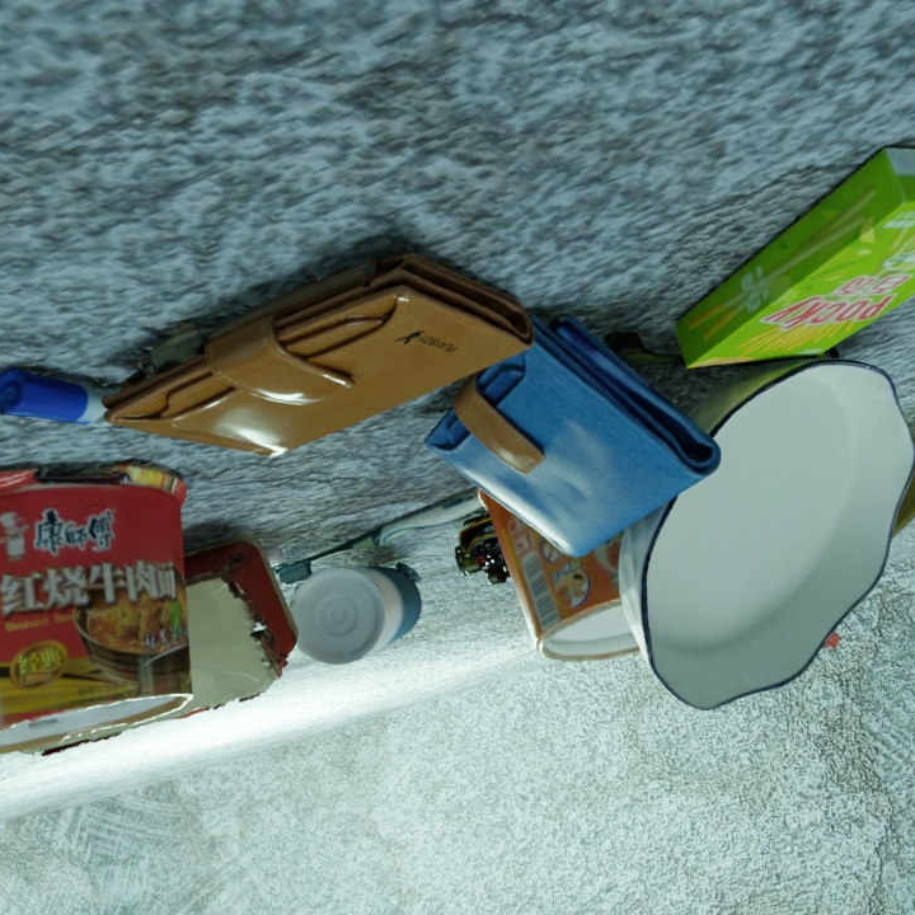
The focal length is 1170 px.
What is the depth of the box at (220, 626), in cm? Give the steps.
Edges: (242, 538), (59, 751)
True size parallel to the image plane ≈ 16.8 cm
Size in the image = √((242 - 59)² + (751 - 538)²) = 281 px
Depth = focal length · true size / size in the image = 1170 · 16.8 / 281 = 70.0 cm
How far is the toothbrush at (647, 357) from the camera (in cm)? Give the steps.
Edges: (603, 341), (835, 357)
True size parallel to the image plane ≈ 12.0 cm
Size in the image = √((835 - 603)² + (357 - 341)²) = 233 px
Depth = focal length · true size / size in the image = 1170 · 12.0 / 233 = 60.3 cm
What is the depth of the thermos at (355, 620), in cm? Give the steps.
Edges: (290, 609), (421, 609)
True size parallel to the image plane ≈ 9.5 cm
Size in the image = 421 - 290 = 131 px
Depth = focal length · true size / size in the image = 1170 · 9.5 / 131 = 84.8 cm
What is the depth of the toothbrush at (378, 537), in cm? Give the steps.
Edges: (276, 576), (479, 499)
True size parallel to the image plane ≈ 15.0 cm
Size in the image = √((479 - 276)² + (576 - 499)²) = 217 px
Depth = focal length · true size / size in the image = 1170 · 15.0 / 217 = 80.9 cm
